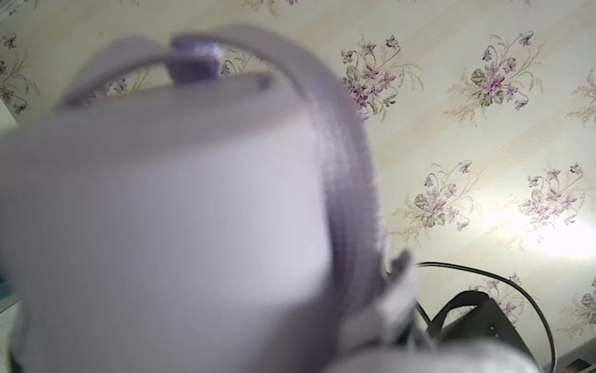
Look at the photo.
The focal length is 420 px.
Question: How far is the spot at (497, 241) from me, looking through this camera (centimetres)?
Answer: Approx. 77.1 cm

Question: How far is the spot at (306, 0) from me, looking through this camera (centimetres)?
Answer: Approx. 75.3 cm

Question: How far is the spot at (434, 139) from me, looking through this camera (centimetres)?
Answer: Approx. 76.4 cm

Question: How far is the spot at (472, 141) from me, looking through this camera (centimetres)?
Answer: Approx. 76.3 cm

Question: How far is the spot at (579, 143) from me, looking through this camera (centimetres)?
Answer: Approx. 75.9 cm

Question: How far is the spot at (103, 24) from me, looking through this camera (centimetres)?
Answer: Approx. 76.0 cm

